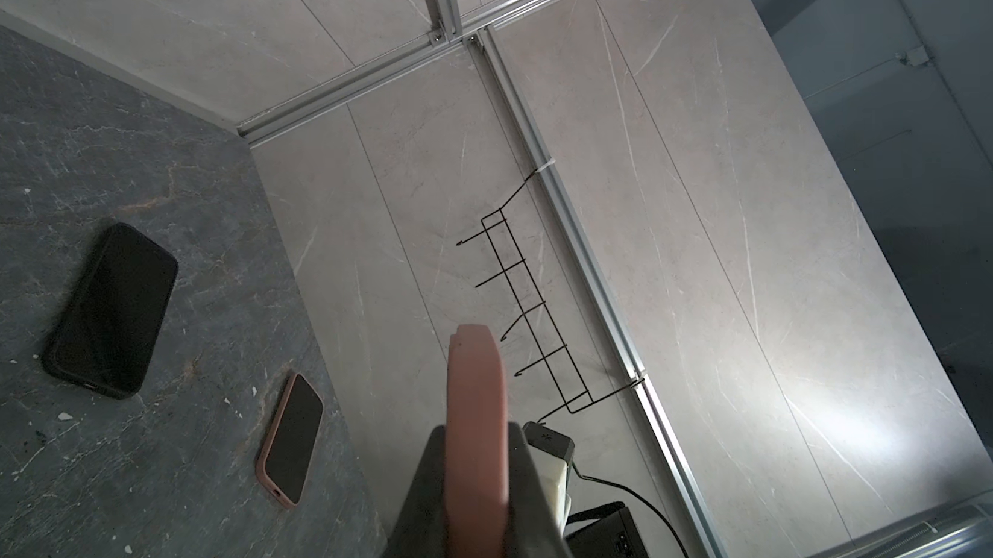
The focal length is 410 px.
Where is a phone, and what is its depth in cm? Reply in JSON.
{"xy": [291, 437], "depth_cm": 51.6}
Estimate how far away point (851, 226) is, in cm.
68.4
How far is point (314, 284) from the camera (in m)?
0.759
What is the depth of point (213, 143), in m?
0.624
